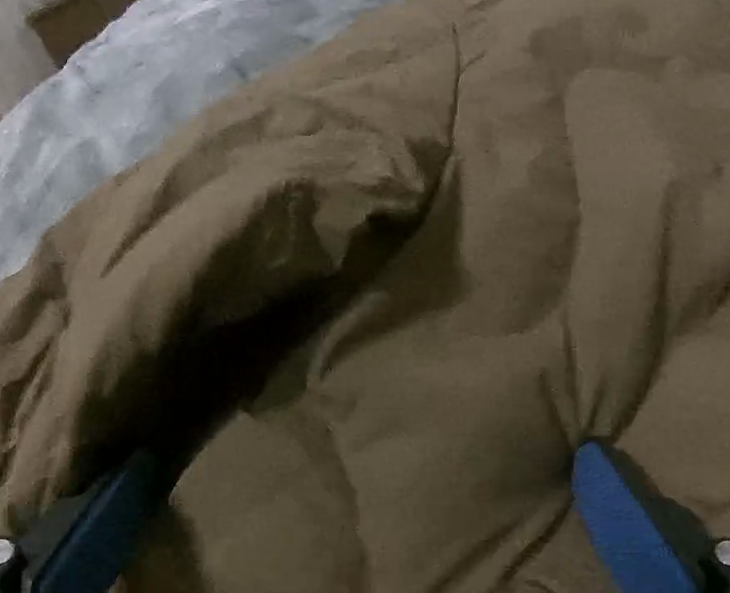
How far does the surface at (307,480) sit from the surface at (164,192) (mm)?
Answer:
Approximately 85 mm.
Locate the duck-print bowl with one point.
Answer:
I can't see the duck-print bowl here.
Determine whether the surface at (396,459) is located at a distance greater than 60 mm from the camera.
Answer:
yep
